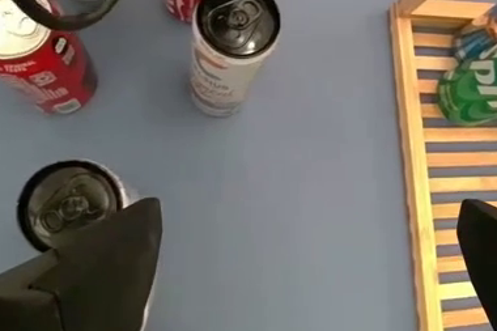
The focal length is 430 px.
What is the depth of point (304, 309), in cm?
39.8
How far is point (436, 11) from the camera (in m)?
0.447
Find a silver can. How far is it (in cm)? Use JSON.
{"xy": [67, 203], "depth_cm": 22.9}
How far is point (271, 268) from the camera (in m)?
0.397
